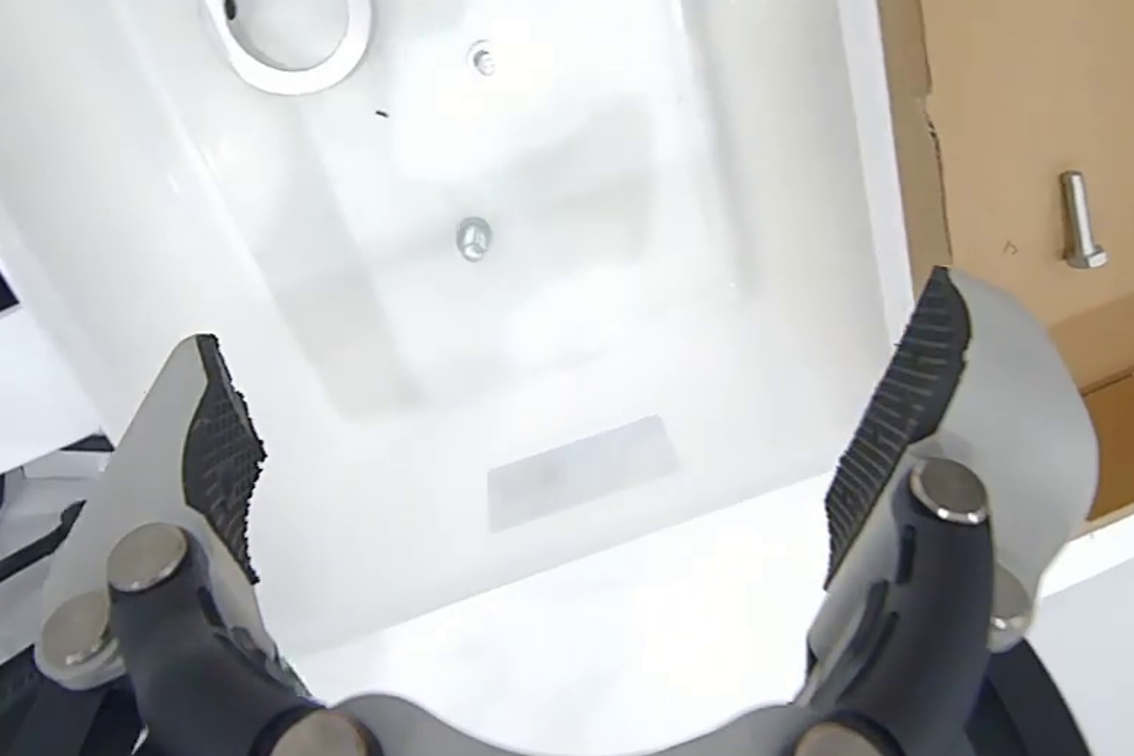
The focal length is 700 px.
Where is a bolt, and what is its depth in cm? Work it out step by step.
Pixel: (1085, 257)
Endpoints: (1082, 173), (1086, 268)
Size in pixels = sqrt((1086 - 1082)**2 + (268 - 173)**2) = 95 px
Actual size ~ 4.0 cm
Distance = focal length * actual size / size in pixels = 700 * 4.0 / 95 = 29.5 cm
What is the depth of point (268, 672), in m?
0.071
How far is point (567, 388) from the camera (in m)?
0.285
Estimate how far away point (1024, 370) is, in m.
0.092
